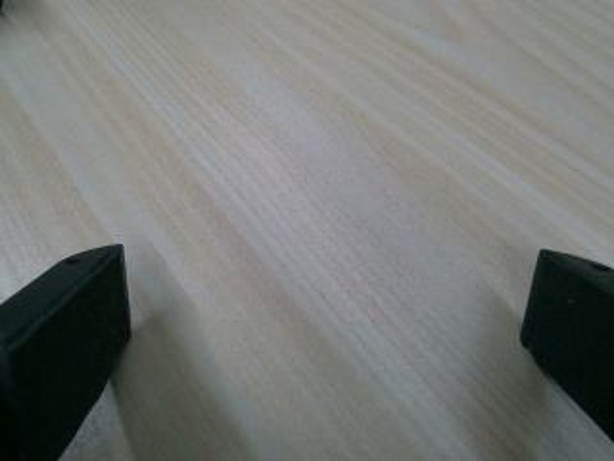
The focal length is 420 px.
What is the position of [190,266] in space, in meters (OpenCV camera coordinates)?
(-0.029, 0.009, 0.104)

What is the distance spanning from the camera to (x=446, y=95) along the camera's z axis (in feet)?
0.439

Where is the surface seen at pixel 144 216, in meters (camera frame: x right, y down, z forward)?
(-0.044, -0.004, 0.110)

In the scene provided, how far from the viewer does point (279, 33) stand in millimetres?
145

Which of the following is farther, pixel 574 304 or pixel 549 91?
pixel 549 91

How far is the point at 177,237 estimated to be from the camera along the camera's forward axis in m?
0.107

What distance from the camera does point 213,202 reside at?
112 mm

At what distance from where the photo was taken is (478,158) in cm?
12.3

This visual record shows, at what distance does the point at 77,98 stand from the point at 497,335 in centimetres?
13.8

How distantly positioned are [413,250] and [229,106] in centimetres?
7.0

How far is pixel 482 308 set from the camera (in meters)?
0.102

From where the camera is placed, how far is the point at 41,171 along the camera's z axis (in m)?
0.115

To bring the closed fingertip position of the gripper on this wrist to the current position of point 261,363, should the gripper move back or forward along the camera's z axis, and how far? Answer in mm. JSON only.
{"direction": "back", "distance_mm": 19}

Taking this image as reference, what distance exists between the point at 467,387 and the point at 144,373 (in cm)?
7.2

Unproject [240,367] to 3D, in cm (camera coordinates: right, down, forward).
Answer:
(-1.5, 3.1, 9.3)

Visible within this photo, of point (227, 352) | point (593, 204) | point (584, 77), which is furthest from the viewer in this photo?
point (584, 77)

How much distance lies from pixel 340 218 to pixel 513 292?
0.150 feet

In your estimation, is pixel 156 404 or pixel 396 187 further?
pixel 396 187

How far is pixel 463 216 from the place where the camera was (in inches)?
4.47

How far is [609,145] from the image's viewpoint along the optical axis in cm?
12.7

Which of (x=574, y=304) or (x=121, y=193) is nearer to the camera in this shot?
(x=574, y=304)

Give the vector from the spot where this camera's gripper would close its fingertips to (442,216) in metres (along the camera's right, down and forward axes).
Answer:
(0.033, -0.010, 0.001)

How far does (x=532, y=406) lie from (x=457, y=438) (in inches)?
0.72

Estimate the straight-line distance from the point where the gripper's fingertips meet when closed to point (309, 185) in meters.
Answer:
0.019

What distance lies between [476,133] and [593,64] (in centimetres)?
5.4

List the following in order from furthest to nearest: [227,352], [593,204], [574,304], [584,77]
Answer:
[584,77]
[593,204]
[227,352]
[574,304]

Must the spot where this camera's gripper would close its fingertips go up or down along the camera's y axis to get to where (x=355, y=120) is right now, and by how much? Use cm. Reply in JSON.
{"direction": "up", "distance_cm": 4.0}
